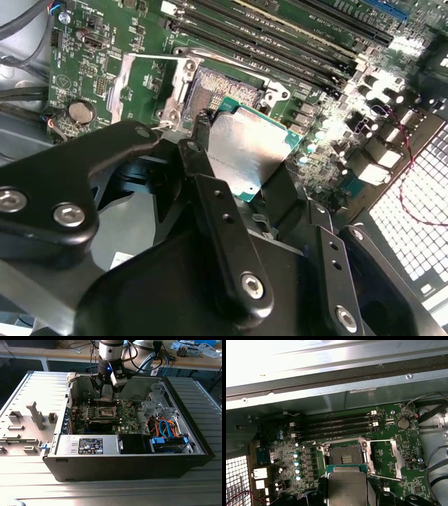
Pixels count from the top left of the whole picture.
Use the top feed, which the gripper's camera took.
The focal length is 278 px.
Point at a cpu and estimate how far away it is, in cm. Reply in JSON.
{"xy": [246, 148], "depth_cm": 14.4}
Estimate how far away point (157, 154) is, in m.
0.11
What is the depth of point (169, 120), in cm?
24.5
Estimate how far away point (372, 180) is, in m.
0.25
